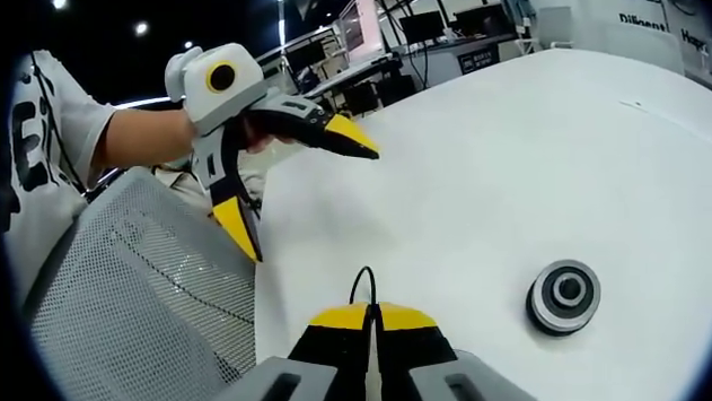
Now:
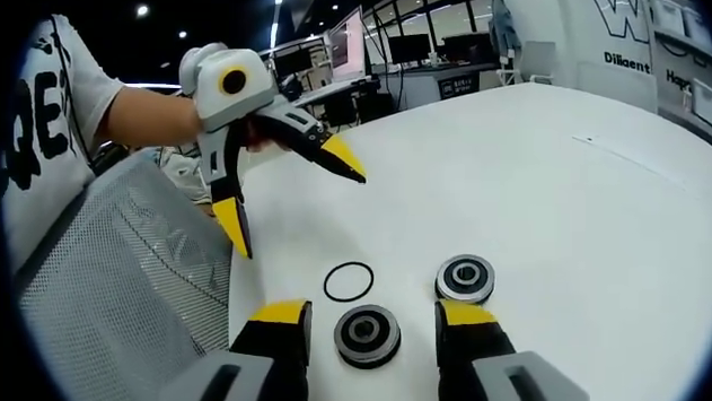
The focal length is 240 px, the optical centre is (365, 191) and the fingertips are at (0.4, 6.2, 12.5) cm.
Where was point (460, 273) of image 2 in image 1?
[563, 289]
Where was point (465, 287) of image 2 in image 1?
[568, 309]
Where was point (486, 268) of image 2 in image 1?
[591, 279]
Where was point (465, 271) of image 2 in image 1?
[568, 286]
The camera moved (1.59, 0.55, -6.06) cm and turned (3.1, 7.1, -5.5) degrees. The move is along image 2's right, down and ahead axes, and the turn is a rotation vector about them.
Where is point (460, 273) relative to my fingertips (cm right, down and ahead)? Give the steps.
Same point in image 1: (563, 289)
Lens distortion: too large to triangulate
Depth by eye ≈ 15.0 cm
Right of the camera ≈ 6.6 cm
Down from the camera ≈ 5.7 cm
From the fingertips = (right, down, depth) - fingertips = (6.6, 5.7, 15.0) - (0.4, 6.2, 12.5) = (6.2, -0.5, 2.5) cm
Is that point where the fingertips would close? no
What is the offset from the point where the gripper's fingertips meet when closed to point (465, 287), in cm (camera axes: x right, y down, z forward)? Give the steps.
Same point in image 1: (568, 309)
Lens distortion: too large to triangulate
Depth by eye ≈ 13.9 cm
Right of the camera ≈ 6.5 cm
Down from the camera ≈ 6.3 cm
From the fingertips = (right, down, depth) - fingertips = (6.5, 6.3, 13.9) - (0.4, 6.2, 12.5) = (6.1, 0.1, 1.4) cm
Is that point where the fingertips would close? no
